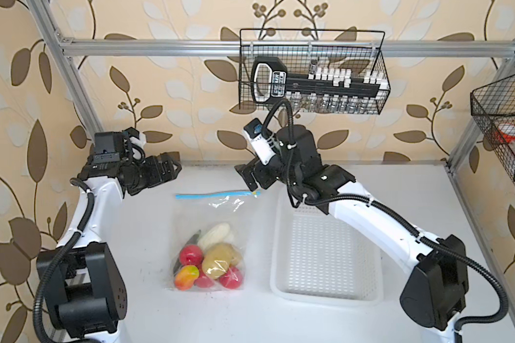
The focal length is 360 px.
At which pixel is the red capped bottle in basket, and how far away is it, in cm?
(505, 132), 82.3 cm
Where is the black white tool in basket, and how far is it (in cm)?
(271, 82), 84.9 cm
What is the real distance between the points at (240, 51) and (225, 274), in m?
0.56
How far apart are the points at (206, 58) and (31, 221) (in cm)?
60.2
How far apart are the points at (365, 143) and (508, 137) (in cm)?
43.9
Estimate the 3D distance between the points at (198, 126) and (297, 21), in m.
0.43
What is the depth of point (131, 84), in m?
1.03
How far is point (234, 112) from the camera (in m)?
1.11
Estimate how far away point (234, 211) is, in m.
1.08
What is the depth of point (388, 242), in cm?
55.3
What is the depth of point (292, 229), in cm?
106.1
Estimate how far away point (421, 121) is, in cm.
112.8
